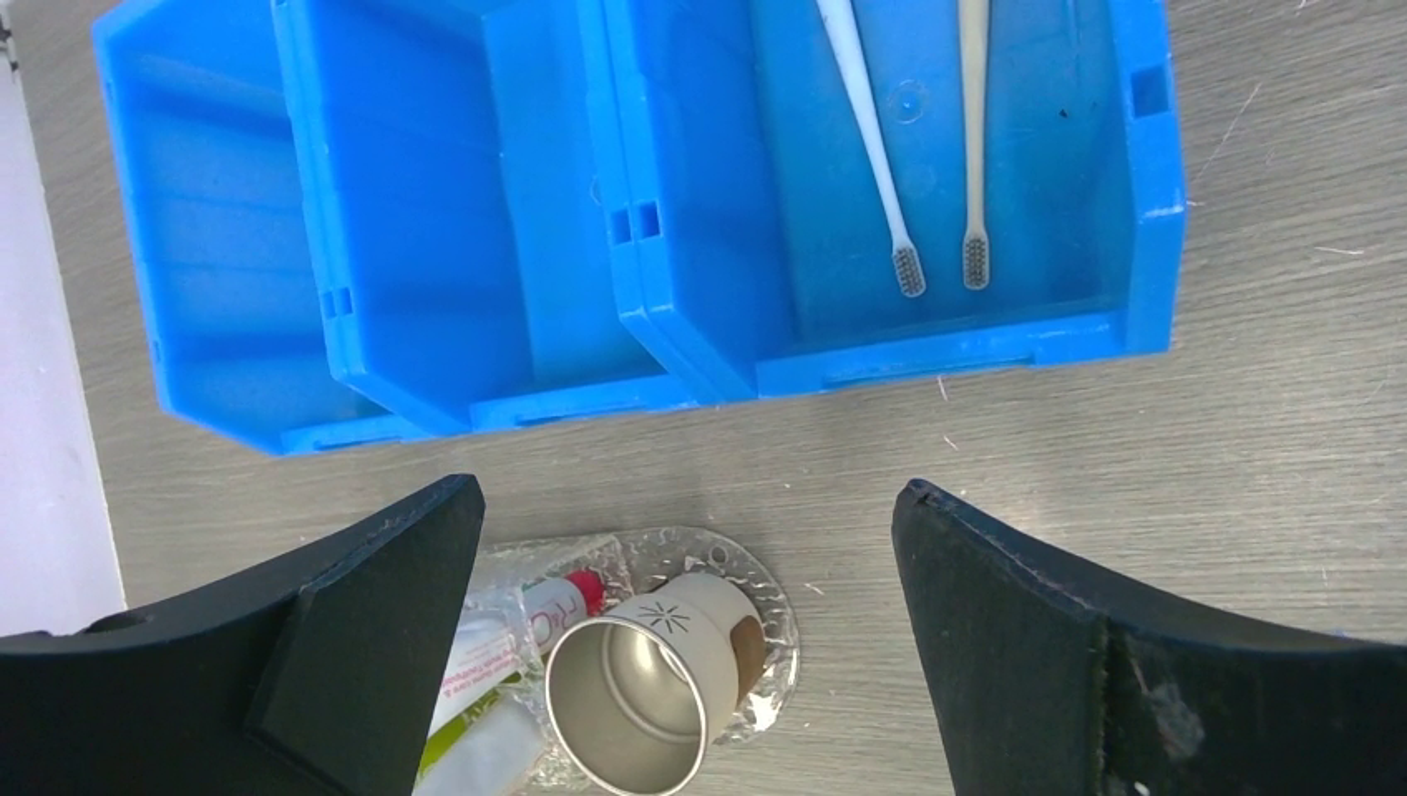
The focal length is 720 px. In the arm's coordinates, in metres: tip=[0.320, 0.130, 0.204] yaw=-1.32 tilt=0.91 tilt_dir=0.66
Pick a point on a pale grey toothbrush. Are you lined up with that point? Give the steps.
Pale grey toothbrush: pixel (974, 50)
Where the gripper would land if lowered vertically: (884, 423)
Gap right in the image ≈ 0.037 m
Gap up in the image ≈ 0.149 m
Image right, in the arm's axes = (cos(yaw), sin(yaw)) = (cos(-1.32), sin(-1.32)) = (0.248, -0.969)
Image up, in the arm's axes = (-sin(yaw), cos(yaw)) = (0.969, 0.248)
Move = gap right · image right + gap up · image up = 0.037 · (0.248, -0.969) + 0.149 · (0.969, 0.248) = (0.154, 0.001) m
Goal = tip + move = (0.320, 0.130) + (0.154, 0.001) = (0.474, 0.131) m
Distance to move = √(0.154² + 0.001²) = 0.154 m
Lined up (within 0.02 m)? 0.154 ≥ 0.02, so no
